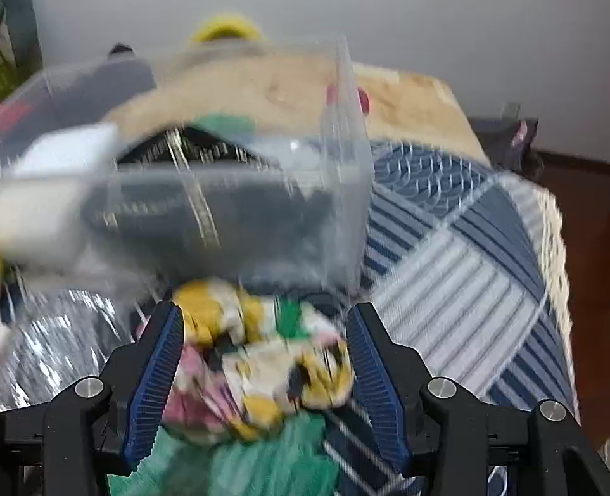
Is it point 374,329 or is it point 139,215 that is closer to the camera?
point 374,329

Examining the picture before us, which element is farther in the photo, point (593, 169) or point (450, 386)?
point (593, 169)

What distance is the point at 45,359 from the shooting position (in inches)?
5.15

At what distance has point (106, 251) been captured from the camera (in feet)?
0.594

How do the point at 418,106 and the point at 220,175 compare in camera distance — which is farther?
the point at 418,106

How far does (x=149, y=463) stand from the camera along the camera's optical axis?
0.118 m

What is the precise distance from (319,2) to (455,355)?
146.6 centimetres

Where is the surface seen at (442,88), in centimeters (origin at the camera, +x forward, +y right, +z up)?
(78.9, 31.6, 34.8)

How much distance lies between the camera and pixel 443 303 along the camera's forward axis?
183mm

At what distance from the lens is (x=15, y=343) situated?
131 millimetres

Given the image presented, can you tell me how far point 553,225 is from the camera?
270 millimetres

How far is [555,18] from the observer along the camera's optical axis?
3.956 ft

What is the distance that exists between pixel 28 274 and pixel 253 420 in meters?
0.179

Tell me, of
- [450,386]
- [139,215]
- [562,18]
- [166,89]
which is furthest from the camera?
[562,18]

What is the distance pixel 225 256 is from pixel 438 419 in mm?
128

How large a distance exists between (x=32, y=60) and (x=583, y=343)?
245.7cm

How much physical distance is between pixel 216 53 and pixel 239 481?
258 mm

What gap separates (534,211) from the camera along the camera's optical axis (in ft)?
0.854

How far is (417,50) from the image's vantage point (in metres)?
1.387

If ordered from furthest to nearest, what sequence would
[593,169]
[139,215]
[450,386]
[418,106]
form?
[593,169] > [418,106] > [139,215] > [450,386]

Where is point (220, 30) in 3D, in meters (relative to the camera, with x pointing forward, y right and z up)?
(1.326, -0.312, 0.843)

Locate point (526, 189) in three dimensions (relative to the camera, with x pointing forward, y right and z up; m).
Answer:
(0.273, 0.177, 0.042)

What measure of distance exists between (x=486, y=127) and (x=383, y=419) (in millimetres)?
1647
